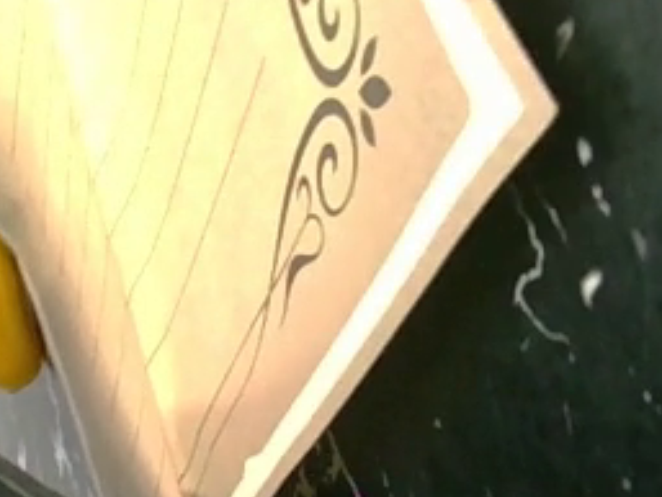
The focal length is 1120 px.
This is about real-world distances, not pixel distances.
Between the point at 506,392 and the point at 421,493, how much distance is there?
21mm

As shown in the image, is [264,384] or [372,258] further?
[264,384]

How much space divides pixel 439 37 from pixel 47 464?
0.25 meters

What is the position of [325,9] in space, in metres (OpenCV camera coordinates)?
(-0.001, -0.021, 0.106)

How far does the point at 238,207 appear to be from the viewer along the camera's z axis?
0.13 meters

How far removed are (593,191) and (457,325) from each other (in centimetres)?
2.2

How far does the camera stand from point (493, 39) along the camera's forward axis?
82mm

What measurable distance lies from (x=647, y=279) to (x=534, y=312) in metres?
0.01

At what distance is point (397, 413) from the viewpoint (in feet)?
0.36

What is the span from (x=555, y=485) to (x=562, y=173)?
0.079ft

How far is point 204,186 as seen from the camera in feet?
0.47

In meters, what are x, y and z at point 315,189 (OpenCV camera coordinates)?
(-0.002, -0.006, 0.114)

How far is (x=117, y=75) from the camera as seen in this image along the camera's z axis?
0.561 ft

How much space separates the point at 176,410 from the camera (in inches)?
6.66

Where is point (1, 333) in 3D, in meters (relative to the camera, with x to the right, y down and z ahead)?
(-0.085, 0.021, 0.279)

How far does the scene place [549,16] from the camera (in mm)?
81

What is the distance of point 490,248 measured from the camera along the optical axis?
9.2 cm

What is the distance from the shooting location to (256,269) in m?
0.13

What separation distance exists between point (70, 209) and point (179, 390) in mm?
62
